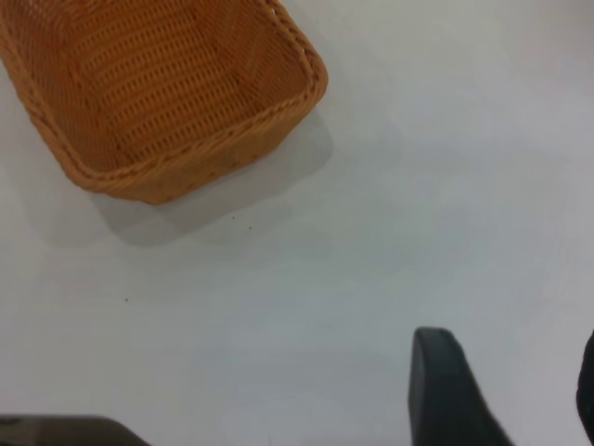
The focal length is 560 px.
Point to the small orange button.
Not in the image
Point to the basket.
(158, 89)
